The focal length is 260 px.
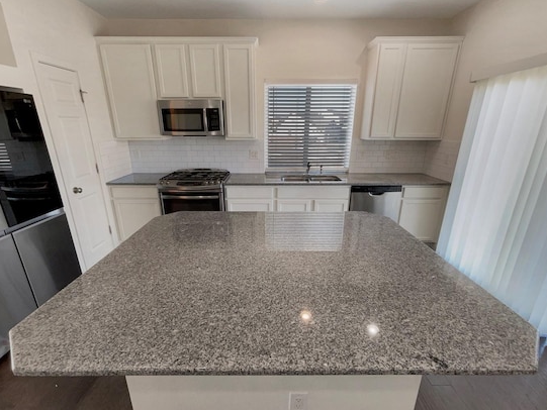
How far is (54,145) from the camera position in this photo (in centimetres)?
229

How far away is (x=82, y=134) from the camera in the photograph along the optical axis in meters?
2.64

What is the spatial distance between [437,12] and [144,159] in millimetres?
3869

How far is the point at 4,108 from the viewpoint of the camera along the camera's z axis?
5.58 ft

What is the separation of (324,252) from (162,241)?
2.85 ft

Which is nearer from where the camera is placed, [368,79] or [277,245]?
[277,245]

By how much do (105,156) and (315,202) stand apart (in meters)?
2.49

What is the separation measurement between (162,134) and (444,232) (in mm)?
3497

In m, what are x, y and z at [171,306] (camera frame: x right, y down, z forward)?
(-0.36, 0.36, 0.89)

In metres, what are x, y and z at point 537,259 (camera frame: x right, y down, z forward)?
(1.96, 0.41, 1.94)

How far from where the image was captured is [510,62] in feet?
7.33

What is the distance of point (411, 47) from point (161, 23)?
285 centimetres

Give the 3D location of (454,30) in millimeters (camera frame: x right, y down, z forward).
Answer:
(2046, -1965, 3060)

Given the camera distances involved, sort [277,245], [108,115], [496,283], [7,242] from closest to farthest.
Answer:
[277,245], [7,242], [496,283], [108,115]

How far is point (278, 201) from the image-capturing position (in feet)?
10.1

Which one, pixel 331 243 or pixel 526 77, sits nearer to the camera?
pixel 331 243

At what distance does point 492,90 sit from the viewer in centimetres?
235

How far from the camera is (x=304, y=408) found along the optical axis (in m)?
0.98

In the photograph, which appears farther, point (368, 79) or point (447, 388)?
point (368, 79)

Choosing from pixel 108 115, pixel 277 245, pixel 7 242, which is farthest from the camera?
pixel 108 115

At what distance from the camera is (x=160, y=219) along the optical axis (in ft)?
5.82

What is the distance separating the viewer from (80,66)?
2.66 metres

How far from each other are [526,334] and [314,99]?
319cm
